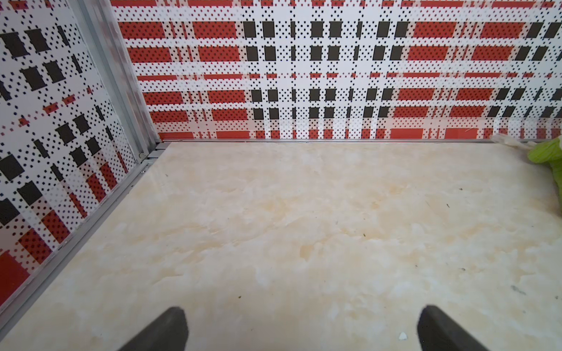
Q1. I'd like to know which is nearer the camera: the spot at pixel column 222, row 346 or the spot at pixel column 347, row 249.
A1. The spot at pixel column 222, row 346.

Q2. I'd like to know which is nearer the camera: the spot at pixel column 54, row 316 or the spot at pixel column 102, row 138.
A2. The spot at pixel column 54, row 316.

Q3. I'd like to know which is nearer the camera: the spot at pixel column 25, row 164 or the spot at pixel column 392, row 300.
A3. The spot at pixel column 392, row 300.

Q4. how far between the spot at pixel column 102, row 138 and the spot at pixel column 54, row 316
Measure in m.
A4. About 0.287 meters.

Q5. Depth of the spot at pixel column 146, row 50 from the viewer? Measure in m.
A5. About 0.434 meters.

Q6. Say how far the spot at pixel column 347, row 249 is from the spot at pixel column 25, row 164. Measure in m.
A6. About 0.390 meters.

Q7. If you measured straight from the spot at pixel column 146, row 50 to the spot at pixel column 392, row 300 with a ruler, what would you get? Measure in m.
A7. About 0.499 meters.

